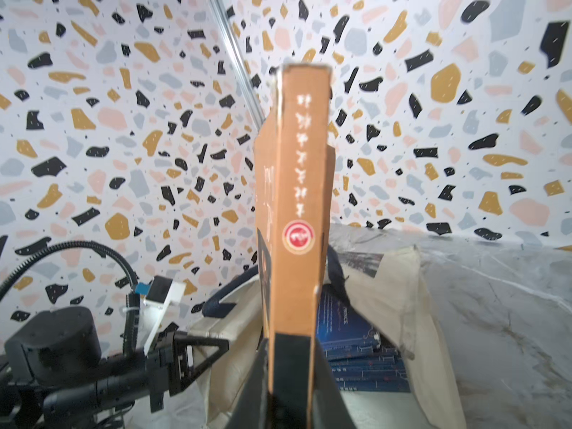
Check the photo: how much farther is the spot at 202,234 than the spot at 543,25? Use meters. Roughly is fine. 0.43
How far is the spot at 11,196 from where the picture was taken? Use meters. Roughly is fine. 0.53
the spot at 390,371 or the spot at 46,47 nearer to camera spot at 390,371
